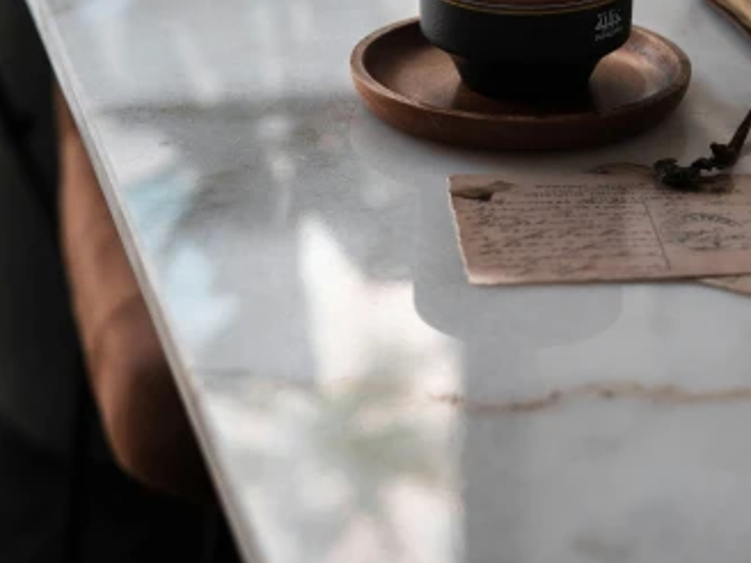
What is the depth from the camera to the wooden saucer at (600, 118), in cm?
88.2
